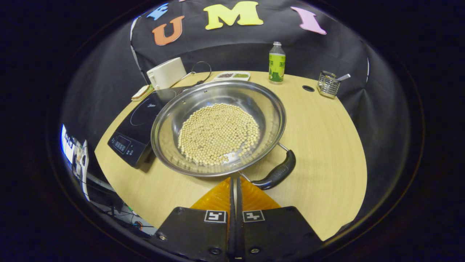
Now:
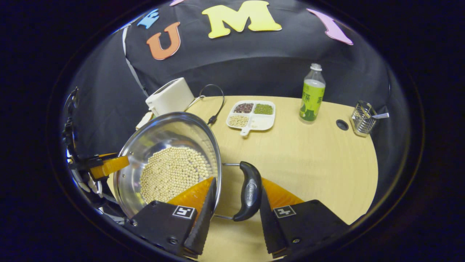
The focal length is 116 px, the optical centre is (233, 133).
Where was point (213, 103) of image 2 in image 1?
[201, 76]
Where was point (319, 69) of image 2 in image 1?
[279, 44]
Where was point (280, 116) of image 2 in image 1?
[253, 79]
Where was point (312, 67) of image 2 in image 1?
[274, 43]
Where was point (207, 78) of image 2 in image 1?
[199, 59]
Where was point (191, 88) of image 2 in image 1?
[185, 66]
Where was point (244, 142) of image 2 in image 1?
hidden
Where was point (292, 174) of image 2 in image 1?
hidden
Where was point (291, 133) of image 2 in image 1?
hidden
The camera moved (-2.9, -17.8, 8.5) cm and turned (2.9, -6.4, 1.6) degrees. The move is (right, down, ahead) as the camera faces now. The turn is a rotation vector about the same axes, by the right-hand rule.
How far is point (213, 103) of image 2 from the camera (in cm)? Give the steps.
Same point in image 1: (201, 76)
Lens distortion: too large to triangulate
Estimated depth ~ 53.1 cm
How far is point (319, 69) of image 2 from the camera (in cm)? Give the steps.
Same point in image 1: (279, 44)
Lens distortion: too large to triangulate
Estimated depth ~ 19.0 cm
